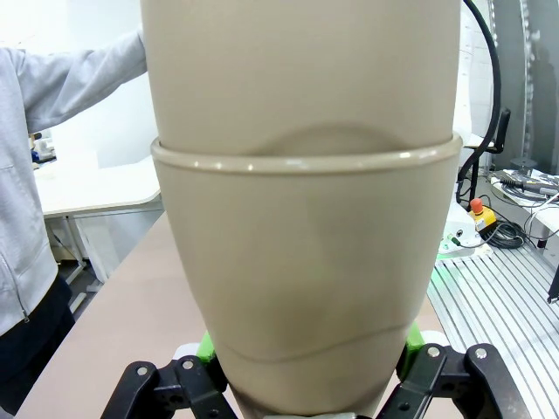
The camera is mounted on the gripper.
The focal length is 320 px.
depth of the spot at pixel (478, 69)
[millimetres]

Approx. 2964 mm

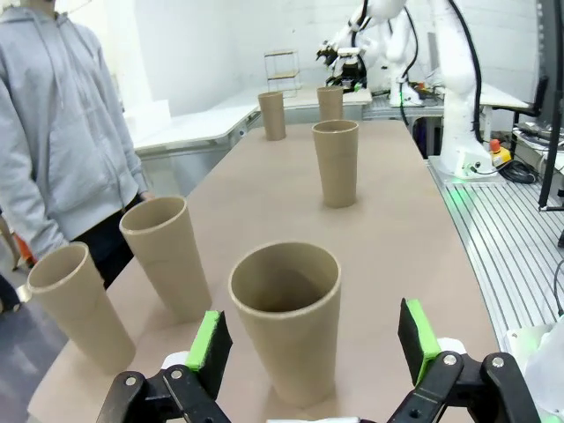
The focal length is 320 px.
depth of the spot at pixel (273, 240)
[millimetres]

Approx. 568 mm

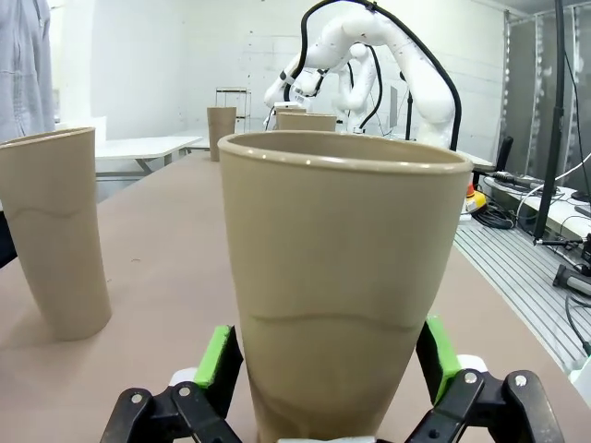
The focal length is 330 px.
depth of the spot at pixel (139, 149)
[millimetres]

Approx. 1260 mm

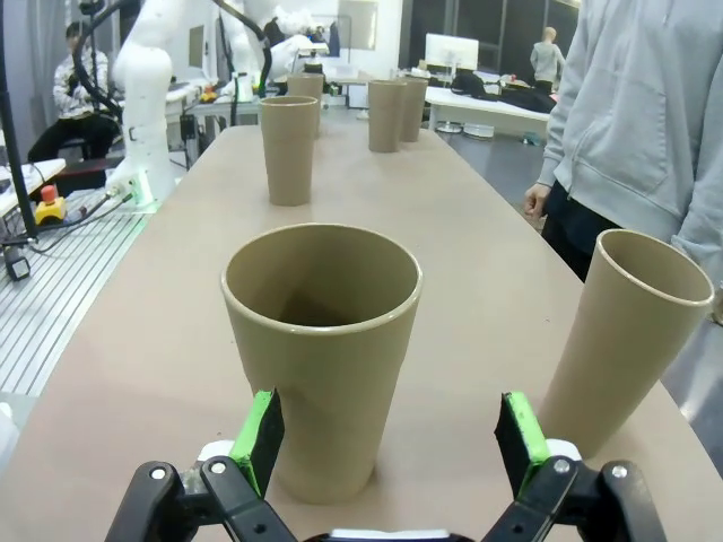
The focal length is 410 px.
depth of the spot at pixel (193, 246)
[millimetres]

Approx. 507 mm

